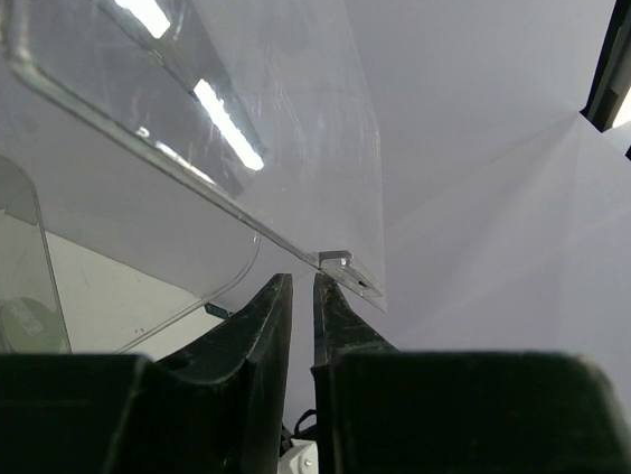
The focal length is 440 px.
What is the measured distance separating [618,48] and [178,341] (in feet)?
9.116

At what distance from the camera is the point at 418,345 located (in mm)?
944

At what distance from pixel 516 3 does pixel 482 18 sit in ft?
0.198

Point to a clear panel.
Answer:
(305,128)

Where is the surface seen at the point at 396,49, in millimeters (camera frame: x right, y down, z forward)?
(118, -272, 635)

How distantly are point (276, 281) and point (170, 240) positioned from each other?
64.5 centimetres

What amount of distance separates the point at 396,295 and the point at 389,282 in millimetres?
33

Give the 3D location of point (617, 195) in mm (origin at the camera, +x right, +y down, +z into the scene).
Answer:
(632, -87, 907)

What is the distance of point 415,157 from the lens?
0.869 m

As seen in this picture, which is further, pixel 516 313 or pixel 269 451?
pixel 516 313

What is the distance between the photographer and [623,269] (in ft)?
2.807

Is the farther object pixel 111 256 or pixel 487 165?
pixel 487 165

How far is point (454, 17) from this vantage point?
62.9cm

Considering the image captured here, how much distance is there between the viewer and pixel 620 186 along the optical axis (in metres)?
0.912

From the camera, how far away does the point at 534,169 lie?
3.198 ft

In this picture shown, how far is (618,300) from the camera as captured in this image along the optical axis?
2.755 feet

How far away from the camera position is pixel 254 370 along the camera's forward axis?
75 mm

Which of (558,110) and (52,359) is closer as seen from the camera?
(52,359)
